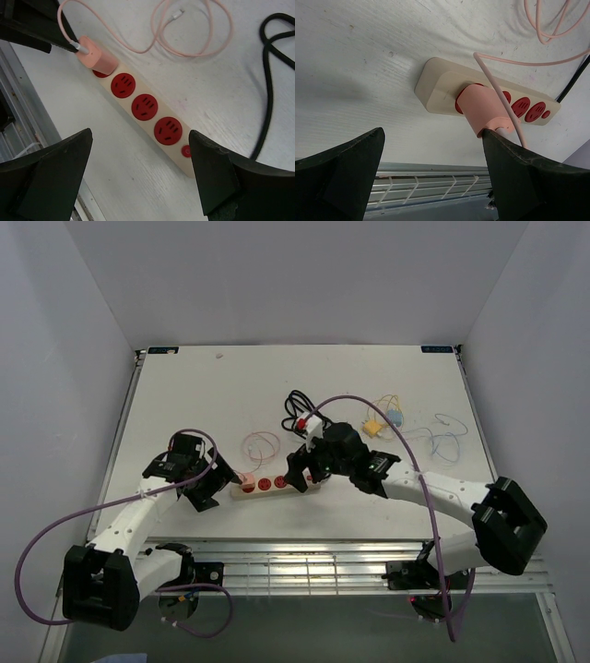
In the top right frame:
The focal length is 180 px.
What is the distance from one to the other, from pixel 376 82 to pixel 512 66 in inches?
6.52

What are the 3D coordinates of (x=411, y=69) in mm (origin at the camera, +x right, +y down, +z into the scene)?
(-26, -40, 169)

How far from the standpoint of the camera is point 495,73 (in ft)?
0.73

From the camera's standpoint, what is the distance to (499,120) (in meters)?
0.14

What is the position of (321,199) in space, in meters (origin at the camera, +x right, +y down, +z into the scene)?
(-0.048, 0.036, 0.073)

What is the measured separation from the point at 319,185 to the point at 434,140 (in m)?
0.18

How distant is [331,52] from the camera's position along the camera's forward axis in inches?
5.20

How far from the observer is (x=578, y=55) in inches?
10.91

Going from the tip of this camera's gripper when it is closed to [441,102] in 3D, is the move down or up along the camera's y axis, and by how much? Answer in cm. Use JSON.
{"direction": "up", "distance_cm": 2.6}

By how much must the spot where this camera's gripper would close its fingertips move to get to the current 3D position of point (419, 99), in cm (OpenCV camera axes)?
(-1.3, -2.9, 2.6)

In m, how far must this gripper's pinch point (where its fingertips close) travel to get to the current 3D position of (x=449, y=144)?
0.13

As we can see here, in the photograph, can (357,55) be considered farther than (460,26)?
No

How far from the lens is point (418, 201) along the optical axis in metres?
0.36

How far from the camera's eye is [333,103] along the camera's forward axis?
0.16 metres

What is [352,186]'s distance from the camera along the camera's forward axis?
98 millimetres

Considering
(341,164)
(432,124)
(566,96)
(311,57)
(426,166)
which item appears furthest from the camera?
(566,96)

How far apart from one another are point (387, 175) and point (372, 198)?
0.04 meters

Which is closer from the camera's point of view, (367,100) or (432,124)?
(367,100)

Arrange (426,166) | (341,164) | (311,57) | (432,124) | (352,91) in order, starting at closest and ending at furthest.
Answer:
(341,164), (311,57), (352,91), (432,124), (426,166)

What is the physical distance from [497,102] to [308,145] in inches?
7.15

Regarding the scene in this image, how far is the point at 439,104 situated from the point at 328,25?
0.10m

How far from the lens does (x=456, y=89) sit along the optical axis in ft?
0.55

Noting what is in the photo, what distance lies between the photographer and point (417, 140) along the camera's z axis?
9.32 inches

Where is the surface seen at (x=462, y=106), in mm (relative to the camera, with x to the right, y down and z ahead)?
(22, -5, 166)

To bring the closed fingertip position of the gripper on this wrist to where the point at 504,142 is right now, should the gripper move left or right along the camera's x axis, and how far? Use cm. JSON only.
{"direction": "right", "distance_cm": 4.5}

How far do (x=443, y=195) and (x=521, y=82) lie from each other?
0.932 ft

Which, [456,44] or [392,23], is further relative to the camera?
[456,44]
